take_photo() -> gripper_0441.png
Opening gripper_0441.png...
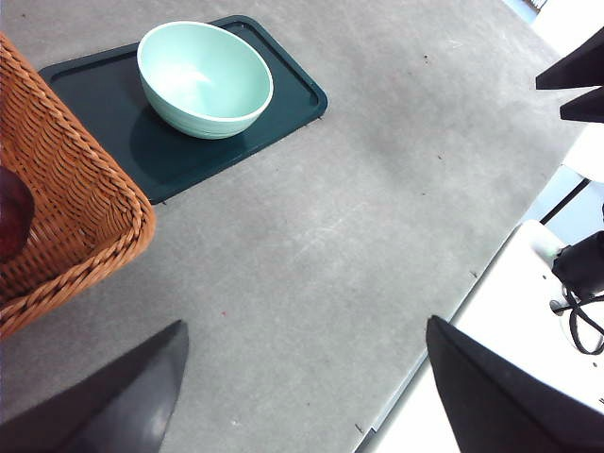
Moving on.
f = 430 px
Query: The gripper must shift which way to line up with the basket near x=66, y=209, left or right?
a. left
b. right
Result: a.
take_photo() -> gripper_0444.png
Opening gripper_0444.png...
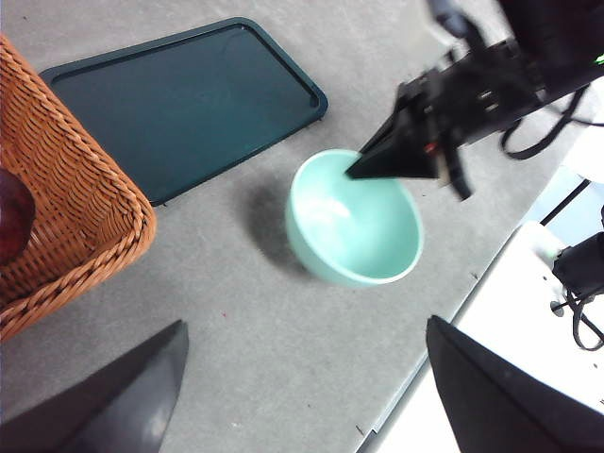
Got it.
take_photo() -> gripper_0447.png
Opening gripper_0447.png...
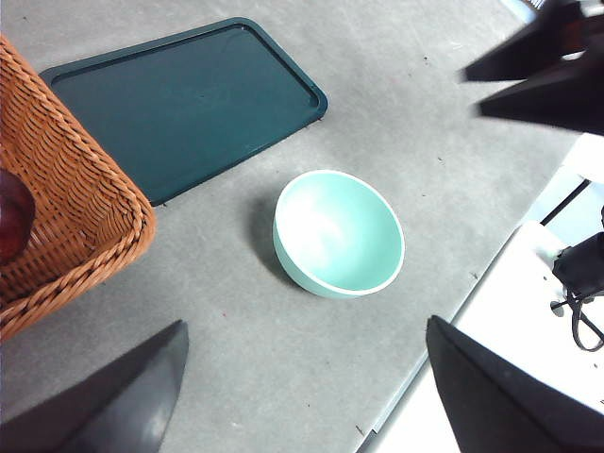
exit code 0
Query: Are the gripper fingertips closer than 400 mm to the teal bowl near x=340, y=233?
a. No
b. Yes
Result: b.
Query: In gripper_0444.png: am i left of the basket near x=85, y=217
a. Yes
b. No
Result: b.
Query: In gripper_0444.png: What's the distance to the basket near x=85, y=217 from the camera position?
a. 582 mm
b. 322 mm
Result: b.
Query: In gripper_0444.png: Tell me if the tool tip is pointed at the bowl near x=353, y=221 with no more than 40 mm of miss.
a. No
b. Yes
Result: a.
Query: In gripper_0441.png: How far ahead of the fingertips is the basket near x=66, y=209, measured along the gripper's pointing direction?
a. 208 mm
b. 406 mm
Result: a.
